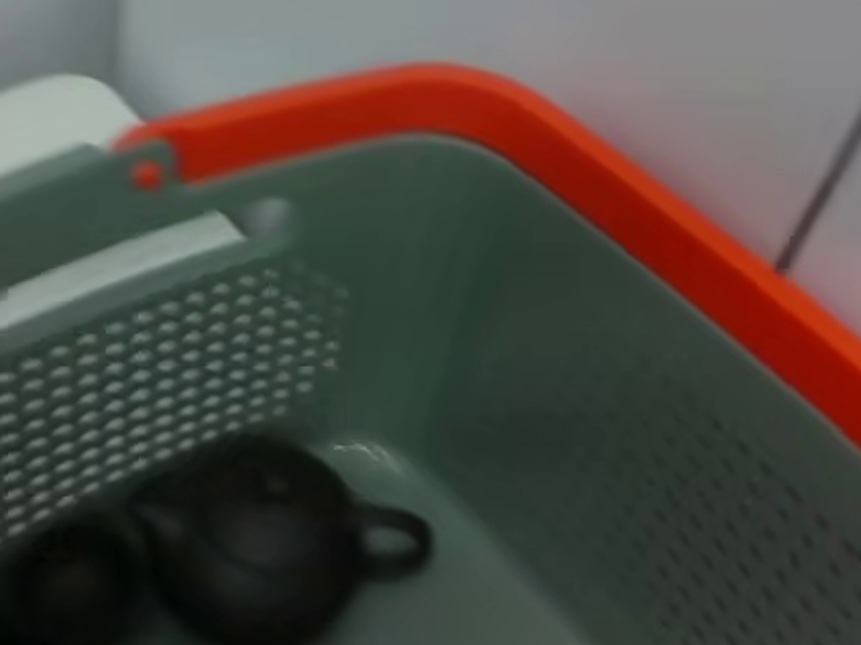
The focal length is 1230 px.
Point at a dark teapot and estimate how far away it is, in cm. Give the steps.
Position in the image: (257, 530)
Opposite edges: (228, 441), (329, 622)
Size in the image = √((329 − 228)² + (622 − 441)²) = 207 px
Real size ≈ 7.3 cm
Distance = focal length × real size ÷ size in the image = 1230 × 7.3 ÷ 207 = 43.4 cm
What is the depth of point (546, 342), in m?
0.41
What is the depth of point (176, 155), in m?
0.36
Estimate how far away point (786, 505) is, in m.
0.35
